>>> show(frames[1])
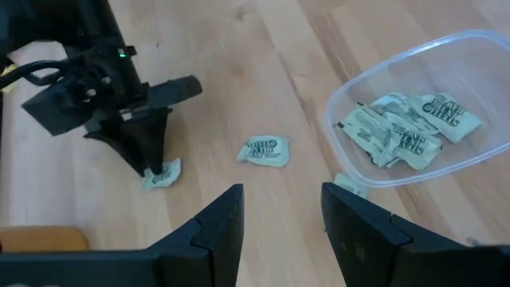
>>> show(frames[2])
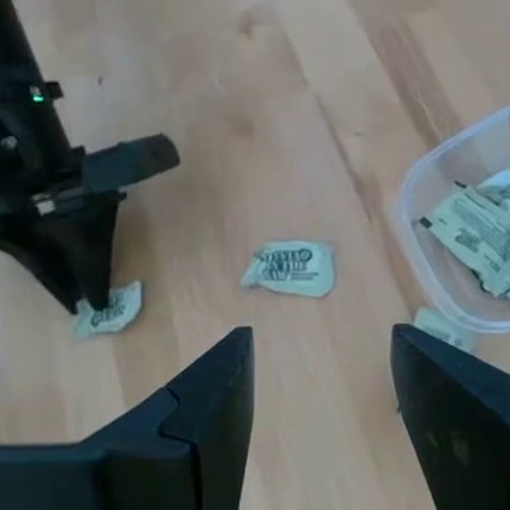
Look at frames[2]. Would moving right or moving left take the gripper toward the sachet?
Left.

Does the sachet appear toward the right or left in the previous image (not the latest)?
Left.

